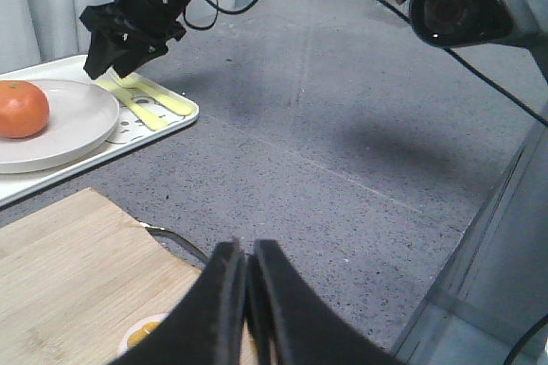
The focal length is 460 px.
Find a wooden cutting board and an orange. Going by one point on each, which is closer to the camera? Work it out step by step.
Wooden cutting board: pixel (27, 298), depth ~ 33.7 cm
Orange: pixel (13, 109), depth ~ 49.4 cm
Depths: 33.7 < 49.4
Closer to the camera: wooden cutting board
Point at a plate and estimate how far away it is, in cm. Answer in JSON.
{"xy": [85, 123], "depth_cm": 57.1}
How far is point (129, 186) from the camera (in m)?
0.477
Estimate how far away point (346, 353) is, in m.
0.069
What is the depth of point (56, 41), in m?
0.743
